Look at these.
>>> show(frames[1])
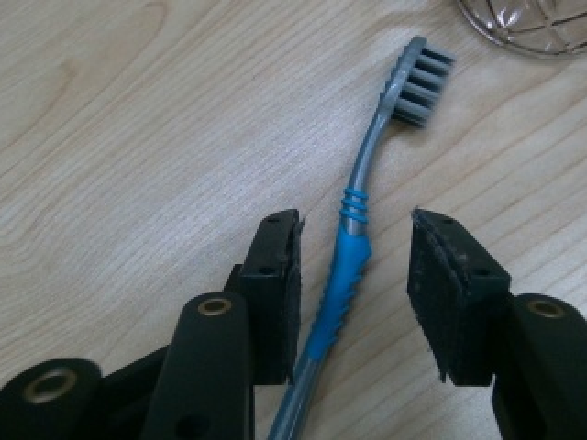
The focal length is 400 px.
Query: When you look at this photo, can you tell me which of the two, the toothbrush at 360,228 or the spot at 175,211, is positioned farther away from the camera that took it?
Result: The spot at 175,211.
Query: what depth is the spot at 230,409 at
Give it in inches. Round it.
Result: About 2 inches.
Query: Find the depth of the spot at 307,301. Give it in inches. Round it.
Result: About 5 inches.
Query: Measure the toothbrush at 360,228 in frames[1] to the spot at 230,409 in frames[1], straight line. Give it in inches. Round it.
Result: About 2 inches.
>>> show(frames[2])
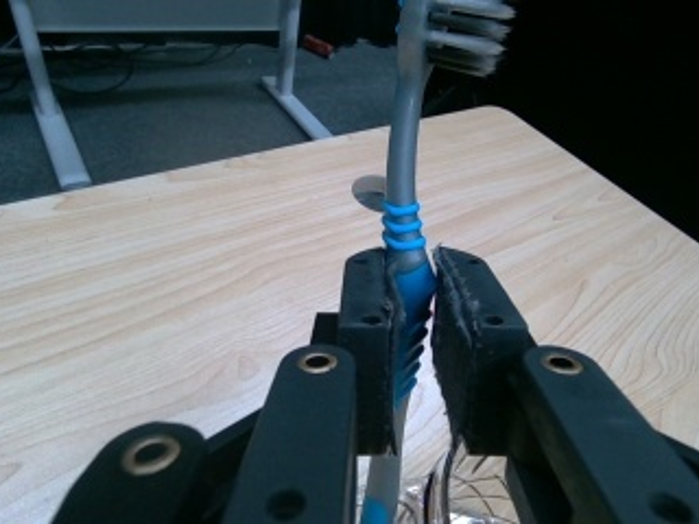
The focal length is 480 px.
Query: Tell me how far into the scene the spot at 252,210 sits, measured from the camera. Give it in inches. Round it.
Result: About 14 inches.
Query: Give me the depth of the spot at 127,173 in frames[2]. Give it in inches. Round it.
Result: About 50 inches.
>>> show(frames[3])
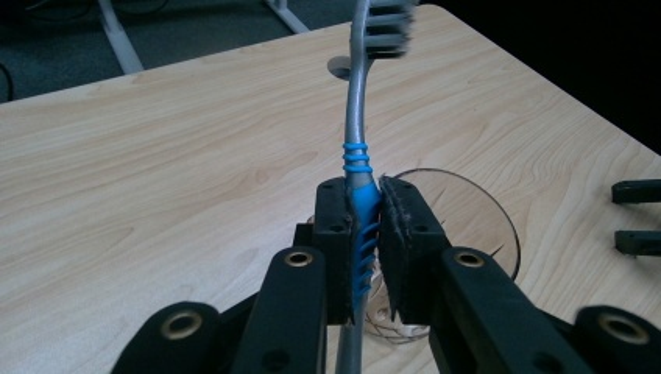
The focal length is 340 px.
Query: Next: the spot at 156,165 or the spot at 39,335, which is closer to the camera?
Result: The spot at 39,335.
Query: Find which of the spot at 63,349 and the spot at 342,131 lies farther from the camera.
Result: The spot at 342,131.
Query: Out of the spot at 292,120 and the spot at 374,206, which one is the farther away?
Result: The spot at 292,120.
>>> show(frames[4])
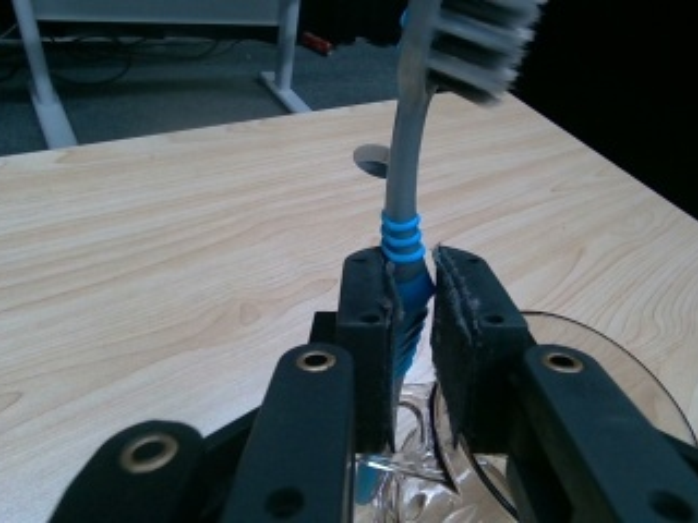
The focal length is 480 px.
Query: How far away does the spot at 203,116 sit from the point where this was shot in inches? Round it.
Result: About 59 inches.
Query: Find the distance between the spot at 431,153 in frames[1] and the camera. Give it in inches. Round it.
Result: About 5 inches.
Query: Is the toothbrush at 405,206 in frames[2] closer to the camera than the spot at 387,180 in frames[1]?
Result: Yes.
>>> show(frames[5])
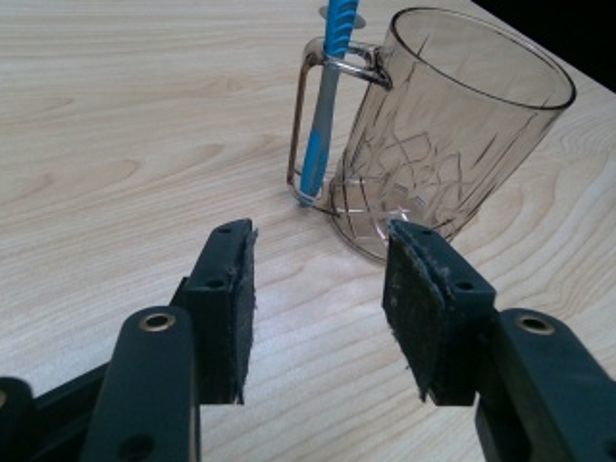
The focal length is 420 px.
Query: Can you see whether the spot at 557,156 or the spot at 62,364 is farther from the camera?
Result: The spot at 557,156.
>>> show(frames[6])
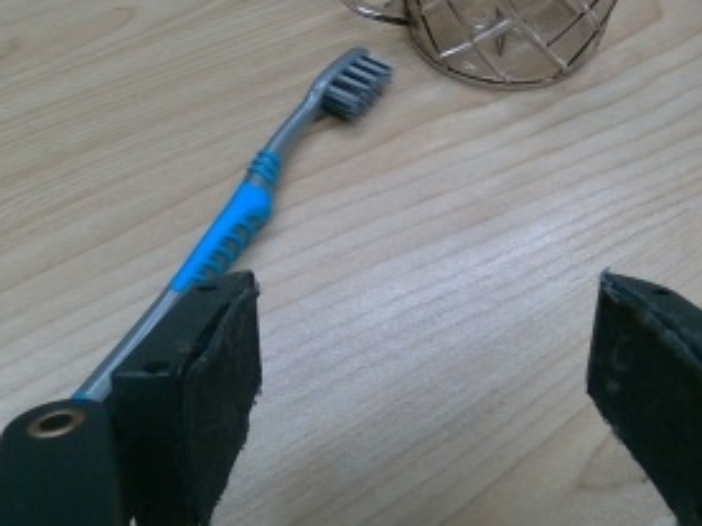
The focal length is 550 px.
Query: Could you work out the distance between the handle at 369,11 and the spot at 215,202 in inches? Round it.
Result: About 4 inches.
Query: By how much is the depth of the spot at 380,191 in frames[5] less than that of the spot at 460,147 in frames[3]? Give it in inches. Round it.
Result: 6 inches.
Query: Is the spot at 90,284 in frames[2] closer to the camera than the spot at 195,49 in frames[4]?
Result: Yes.
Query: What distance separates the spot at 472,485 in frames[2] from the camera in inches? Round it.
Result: About 9 inches.
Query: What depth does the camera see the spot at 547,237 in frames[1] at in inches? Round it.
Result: About 5 inches.
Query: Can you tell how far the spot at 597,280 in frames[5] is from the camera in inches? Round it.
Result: About 10 inches.
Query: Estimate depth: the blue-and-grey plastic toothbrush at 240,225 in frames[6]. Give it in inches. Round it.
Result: About 6 inches.
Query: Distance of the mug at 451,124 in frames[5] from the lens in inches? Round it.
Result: About 6 inches.
